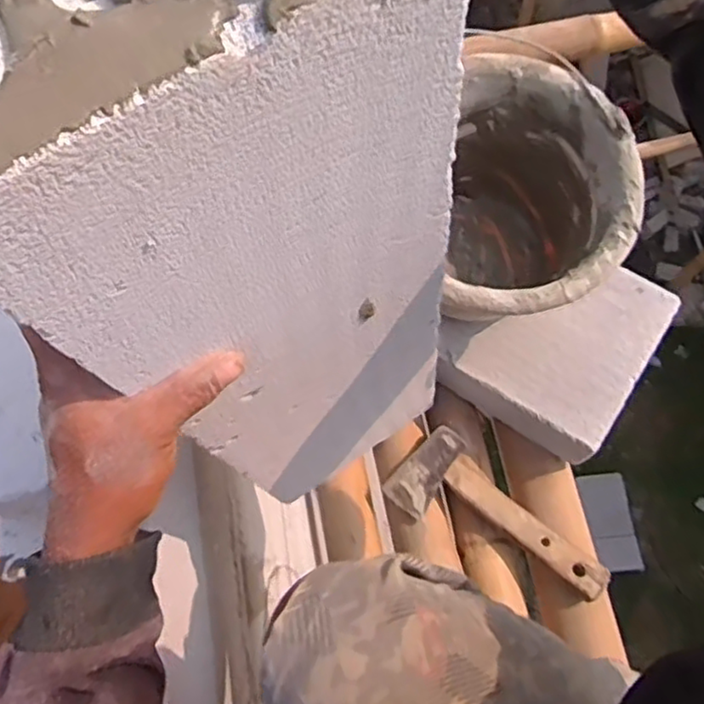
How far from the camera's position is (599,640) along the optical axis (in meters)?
0.705

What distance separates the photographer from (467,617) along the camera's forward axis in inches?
14.24

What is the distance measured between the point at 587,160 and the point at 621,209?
85 mm

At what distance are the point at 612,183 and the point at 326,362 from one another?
1.092 ft

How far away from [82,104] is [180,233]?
0.069 m

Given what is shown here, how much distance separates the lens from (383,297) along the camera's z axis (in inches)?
16.66

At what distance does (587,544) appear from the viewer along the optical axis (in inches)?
28.80

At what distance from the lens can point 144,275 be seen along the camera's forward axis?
0.264 meters

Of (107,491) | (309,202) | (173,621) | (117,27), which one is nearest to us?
(117,27)

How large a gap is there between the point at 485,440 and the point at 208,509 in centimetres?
39.3

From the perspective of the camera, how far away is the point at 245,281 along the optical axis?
0.314m

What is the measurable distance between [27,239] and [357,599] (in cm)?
22.9

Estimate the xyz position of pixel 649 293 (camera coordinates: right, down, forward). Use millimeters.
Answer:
(319, -63, 731)

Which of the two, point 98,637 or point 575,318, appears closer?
point 98,637

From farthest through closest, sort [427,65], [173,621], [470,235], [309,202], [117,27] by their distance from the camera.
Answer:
[470,235] → [173,621] → [309,202] → [427,65] → [117,27]

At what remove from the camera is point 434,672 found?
0.320 meters

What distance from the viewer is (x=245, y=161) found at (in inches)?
9.67

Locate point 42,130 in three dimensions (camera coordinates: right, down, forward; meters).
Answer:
(-0.088, -0.063, 0.193)

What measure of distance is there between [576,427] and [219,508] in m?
0.534

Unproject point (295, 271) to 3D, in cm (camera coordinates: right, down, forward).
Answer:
(-2.8, -3.9, 33.3)

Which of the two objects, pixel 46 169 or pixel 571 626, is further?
pixel 571 626

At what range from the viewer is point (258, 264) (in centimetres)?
30.9

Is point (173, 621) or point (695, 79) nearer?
point (695, 79)
